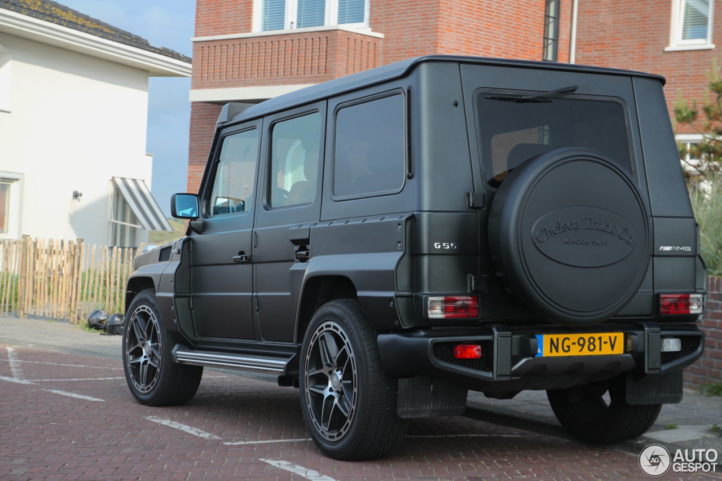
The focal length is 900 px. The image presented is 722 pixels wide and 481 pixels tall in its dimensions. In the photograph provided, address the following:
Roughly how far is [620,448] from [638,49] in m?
15.6

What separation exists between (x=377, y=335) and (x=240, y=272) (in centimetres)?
185

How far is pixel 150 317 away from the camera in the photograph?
7590mm

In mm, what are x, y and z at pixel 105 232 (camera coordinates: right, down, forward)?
(-7271, -225, 25594)

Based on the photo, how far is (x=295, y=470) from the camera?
17.0 ft

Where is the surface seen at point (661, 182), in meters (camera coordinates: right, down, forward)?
(1.87, -0.36, 5.59)

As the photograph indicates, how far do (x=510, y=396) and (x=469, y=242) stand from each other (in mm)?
1186

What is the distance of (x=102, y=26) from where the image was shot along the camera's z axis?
25516 millimetres

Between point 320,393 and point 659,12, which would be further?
point 659,12

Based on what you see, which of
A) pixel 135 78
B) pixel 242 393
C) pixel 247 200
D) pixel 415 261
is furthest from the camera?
pixel 135 78

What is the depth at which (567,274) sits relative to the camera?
4797 mm

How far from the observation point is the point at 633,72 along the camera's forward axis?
224 inches

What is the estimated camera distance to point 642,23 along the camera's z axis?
1998 cm

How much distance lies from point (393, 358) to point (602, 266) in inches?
48.9

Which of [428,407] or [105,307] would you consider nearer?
[428,407]

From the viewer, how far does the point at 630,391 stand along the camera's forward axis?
5.47 metres

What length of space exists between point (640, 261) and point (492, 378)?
108 centimetres

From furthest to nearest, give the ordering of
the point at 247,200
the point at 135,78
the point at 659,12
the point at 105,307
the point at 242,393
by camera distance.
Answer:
the point at 135,78 > the point at 659,12 > the point at 105,307 > the point at 242,393 > the point at 247,200

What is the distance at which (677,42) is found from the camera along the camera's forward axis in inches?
775

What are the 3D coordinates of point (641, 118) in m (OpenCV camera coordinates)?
(1.76, -0.77, 5.63)

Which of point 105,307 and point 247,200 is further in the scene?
point 105,307

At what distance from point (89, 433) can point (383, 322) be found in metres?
2.56

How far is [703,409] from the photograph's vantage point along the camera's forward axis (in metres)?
7.52
